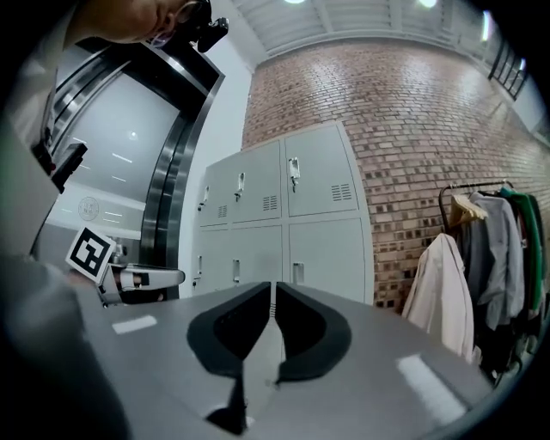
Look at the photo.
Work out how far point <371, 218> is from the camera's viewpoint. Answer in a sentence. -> The camera is separated from point <371, 218> by 675 mm.
